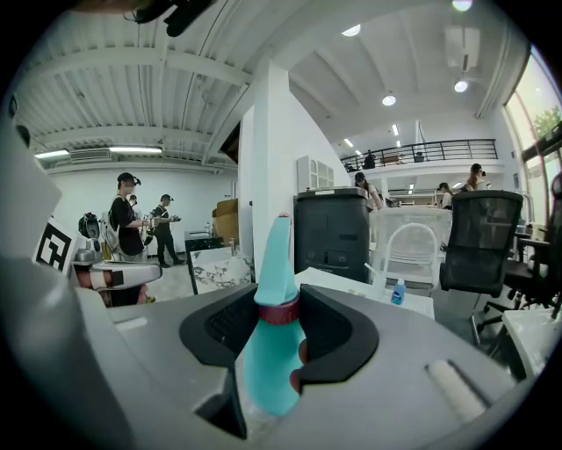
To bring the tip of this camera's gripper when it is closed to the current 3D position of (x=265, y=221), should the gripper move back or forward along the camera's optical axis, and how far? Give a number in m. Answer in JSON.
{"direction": "forward", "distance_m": 0.770}

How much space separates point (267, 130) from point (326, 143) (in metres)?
2.793

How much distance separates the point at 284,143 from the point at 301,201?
462 mm

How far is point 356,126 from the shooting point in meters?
4.445

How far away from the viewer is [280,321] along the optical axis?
0.084m

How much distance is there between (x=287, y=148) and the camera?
0.938m

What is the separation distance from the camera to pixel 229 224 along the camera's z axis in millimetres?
1826

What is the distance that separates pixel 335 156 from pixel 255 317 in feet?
13.079

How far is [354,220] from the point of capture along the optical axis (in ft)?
2.650

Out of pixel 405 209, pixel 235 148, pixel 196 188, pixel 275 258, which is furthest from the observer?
pixel 196 188

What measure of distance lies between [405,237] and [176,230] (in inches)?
178.52

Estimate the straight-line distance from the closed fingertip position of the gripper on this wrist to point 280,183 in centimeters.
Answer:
85.8

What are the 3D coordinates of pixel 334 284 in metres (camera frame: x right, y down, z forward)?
(0.277, 0.336, 0.640)

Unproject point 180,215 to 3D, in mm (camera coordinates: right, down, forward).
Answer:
(-2887, -151, 3234)

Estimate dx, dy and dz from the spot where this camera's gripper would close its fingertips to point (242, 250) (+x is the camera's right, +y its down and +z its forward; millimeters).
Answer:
(-530, 344, 1646)

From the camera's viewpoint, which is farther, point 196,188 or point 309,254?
point 196,188

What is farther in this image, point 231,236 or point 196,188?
point 196,188

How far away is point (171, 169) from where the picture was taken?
296.9 cm

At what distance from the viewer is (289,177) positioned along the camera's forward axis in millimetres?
960

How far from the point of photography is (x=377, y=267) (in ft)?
2.651

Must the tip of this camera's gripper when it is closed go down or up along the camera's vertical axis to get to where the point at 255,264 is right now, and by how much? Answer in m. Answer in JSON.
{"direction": "down", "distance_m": 0.291}

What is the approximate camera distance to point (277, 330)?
8.4cm

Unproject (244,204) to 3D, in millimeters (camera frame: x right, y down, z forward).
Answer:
(-503, -225, 1736)

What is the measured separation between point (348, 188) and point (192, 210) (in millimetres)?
4038

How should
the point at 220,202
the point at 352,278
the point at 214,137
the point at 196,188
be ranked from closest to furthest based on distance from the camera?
the point at 352,278 < the point at 220,202 < the point at 214,137 < the point at 196,188

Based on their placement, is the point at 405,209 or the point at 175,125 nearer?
the point at 405,209

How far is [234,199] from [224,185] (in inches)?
107.22
